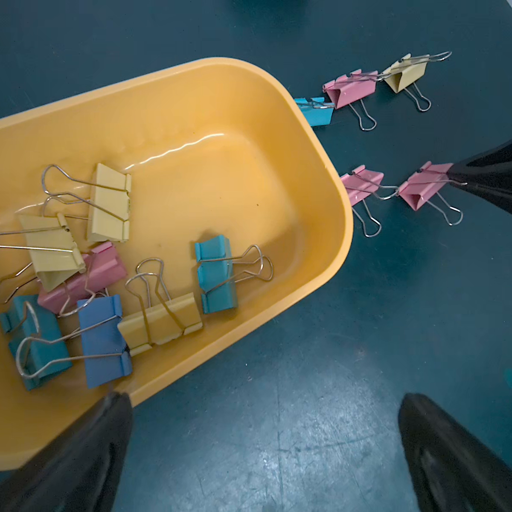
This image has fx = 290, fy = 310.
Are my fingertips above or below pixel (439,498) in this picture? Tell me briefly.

In the picture, the fingertips are above pixel (439,498).

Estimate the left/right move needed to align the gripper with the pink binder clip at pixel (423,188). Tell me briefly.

5.8 inches right, roughly.

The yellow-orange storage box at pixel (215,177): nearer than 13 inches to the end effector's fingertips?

yes

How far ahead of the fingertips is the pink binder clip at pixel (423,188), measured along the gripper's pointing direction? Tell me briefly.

7.8 inches.

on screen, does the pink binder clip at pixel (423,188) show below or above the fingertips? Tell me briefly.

The pink binder clip at pixel (423,188) appears above the fingertips in the picture.

